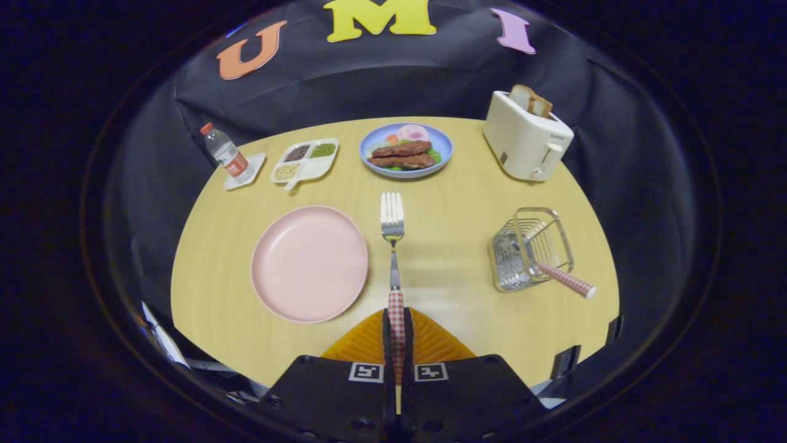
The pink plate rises 2 cm from the table.
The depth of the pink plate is 29 cm.
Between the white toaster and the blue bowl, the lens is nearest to the white toaster.
